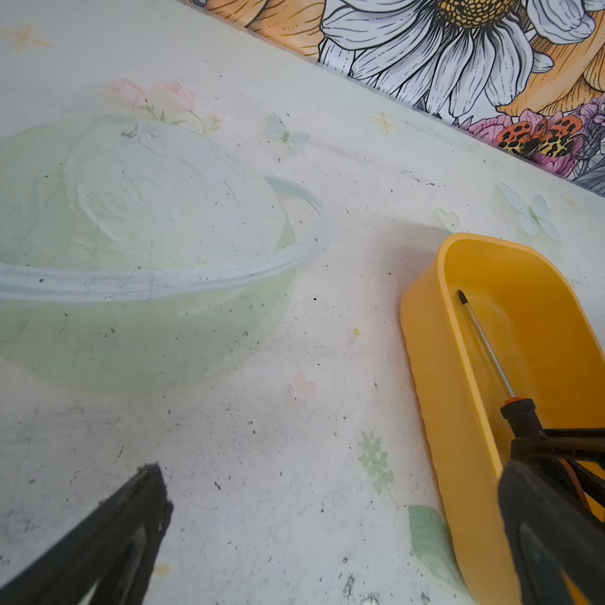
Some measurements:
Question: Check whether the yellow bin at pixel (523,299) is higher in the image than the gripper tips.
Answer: Yes.

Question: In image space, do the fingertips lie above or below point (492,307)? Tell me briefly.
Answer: In the picture, the fingertips are below point (492,307).

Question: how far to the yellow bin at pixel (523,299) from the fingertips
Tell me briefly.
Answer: 291 millimetres from the fingertips.

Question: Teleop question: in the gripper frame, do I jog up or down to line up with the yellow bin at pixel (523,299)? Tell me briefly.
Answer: Go down.

